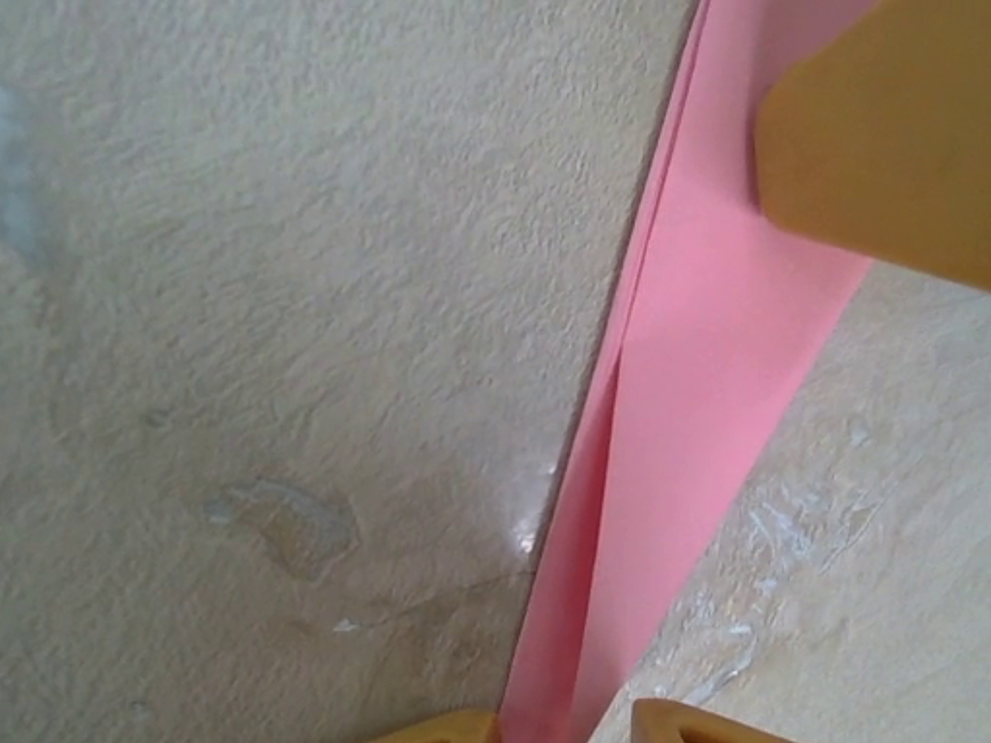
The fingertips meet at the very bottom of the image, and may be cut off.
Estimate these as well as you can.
Depth aside, aligning with the pink paper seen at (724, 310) needs a move of 2.1 cm right and 4.7 cm up.
The approach depth from the fingertips to the pink paper is about 2.5 cm.
